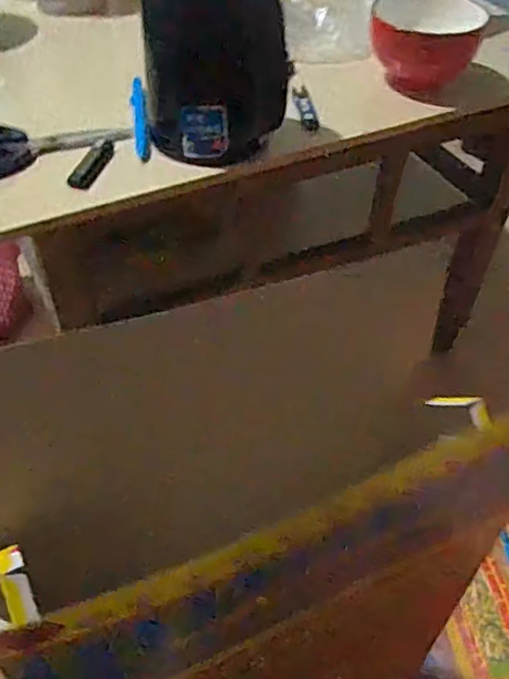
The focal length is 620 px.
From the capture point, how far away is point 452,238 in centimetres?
104.5

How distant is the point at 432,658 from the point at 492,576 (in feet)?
0.557

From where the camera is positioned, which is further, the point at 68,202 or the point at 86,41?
the point at 86,41

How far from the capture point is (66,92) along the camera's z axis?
0.924m

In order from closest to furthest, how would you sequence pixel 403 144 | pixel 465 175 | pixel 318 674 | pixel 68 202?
pixel 68 202 < pixel 318 674 < pixel 403 144 < pixel 465 175

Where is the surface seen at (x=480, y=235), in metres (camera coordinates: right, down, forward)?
(0.375, -0.166, 1.040)

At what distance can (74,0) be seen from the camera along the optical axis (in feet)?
3.112

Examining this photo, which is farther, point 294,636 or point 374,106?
point 374,106

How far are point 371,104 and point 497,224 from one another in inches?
12.29

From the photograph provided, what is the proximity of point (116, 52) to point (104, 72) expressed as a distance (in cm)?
3.9

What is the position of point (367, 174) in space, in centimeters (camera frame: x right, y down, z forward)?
(15.7, -22.0, 87.7)

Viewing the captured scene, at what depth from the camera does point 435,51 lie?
0.781 meters

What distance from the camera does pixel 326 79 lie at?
85.7 cm

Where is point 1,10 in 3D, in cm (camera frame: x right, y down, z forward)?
(-33.9, -43.6, 90.8)

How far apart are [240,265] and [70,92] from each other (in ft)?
1.297

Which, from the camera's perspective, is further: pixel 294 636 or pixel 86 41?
pixel 86 41

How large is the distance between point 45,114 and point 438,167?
578 millimetres

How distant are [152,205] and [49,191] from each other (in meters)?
0.099

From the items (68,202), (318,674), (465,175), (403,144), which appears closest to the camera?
(68,202)

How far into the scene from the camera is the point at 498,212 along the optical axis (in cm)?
102.1

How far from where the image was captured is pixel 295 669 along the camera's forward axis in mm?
787

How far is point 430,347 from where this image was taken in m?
1.089

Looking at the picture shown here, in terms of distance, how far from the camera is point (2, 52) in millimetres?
907
